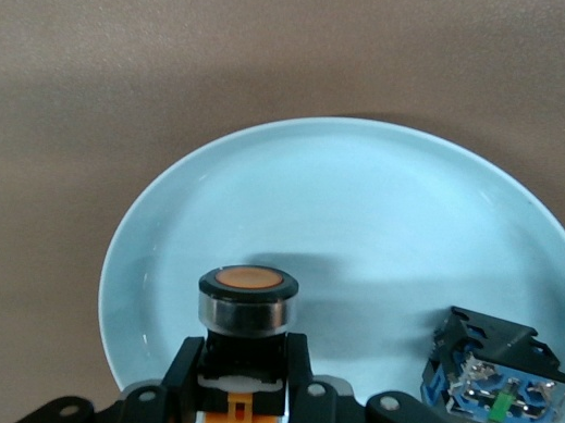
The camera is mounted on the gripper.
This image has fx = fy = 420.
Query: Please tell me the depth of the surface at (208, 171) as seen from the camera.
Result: about 152mm
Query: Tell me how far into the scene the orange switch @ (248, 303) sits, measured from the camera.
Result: about 137mm
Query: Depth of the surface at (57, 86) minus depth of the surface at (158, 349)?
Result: about -30mm
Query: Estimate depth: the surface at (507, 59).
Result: about 132mm
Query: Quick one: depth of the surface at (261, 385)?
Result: about 139mm
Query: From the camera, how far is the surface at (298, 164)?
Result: about 149mm
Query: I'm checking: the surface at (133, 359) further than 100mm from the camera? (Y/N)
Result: Y
